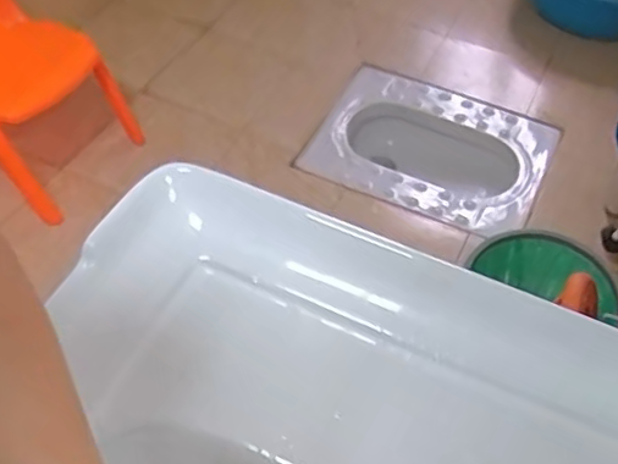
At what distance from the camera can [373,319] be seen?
19.06 inches

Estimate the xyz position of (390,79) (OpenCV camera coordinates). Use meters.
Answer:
(0.218, -0.406, 1.849)

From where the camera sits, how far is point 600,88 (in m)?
1.833

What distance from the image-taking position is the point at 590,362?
1.460ft

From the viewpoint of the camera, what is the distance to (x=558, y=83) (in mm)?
1823

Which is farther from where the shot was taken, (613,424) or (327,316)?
(327,316)

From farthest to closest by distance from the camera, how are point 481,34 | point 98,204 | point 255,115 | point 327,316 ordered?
point 481,34
point 255,115
point 98,204
point 327,316

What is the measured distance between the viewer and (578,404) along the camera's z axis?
0.444 metres

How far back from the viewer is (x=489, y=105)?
5.727ft

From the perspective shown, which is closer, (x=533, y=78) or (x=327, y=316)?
(x=327, y=316)

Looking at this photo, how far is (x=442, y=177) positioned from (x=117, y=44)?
89.4 cm

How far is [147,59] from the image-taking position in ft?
5.991

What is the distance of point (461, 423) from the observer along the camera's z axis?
18.30 inches

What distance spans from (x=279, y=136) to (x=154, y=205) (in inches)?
50.28

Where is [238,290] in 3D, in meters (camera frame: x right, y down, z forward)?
(-0.050, 0.042, 0.516)

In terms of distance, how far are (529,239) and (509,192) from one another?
17.54 inches

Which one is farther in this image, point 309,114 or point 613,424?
point 309,114

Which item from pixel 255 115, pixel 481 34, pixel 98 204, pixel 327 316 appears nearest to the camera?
pixel 327 316

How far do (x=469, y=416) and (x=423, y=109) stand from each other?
56.09 inches

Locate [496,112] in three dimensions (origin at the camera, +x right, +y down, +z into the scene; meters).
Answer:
(0.477, -0.303, 1.743)

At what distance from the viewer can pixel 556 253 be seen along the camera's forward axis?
115.7cm

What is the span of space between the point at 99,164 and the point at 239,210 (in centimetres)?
126.1

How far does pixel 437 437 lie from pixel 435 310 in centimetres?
8.5
